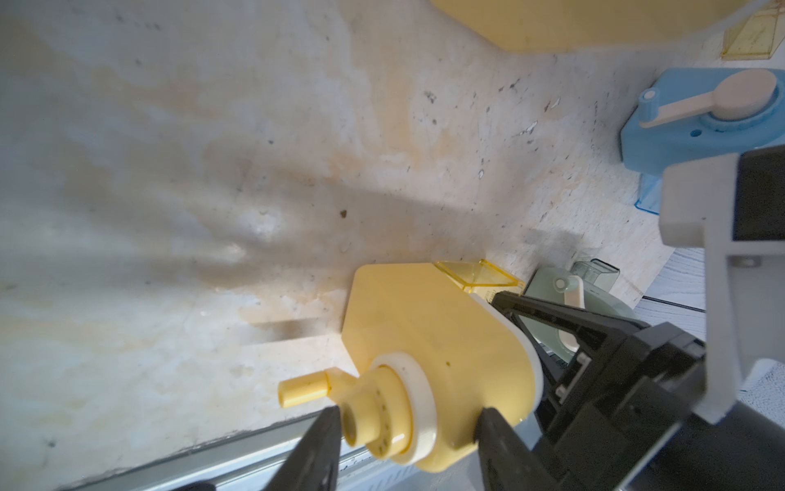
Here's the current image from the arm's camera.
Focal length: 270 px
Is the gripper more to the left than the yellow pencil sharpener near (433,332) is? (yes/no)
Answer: Yes.
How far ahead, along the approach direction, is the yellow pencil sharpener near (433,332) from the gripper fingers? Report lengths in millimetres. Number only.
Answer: 20
